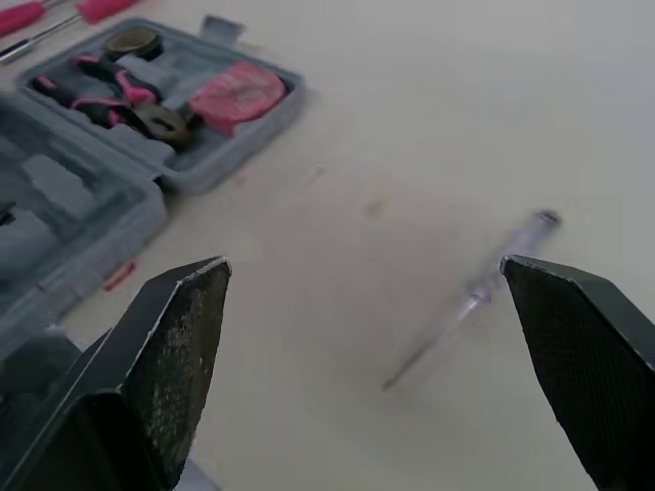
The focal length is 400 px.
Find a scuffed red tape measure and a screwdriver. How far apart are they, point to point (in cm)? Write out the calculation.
Scuffed red tape measure: at (244, 91), depth ~ 28.0 cm
Screwdriver: at (22, 15), depth ~ 40.2 cm
Offset across the image ~ 27.8 cm
Depth offset = 40.2 - 28.0 = 12.2 cm
Distance = sqrt(offset across the image**2 + depth offset**2) = sqrt(27.8**2 + 12.2**2) = 30.4 cm
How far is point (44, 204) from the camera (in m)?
0.238
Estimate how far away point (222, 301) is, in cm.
9.7
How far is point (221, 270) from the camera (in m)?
0.096
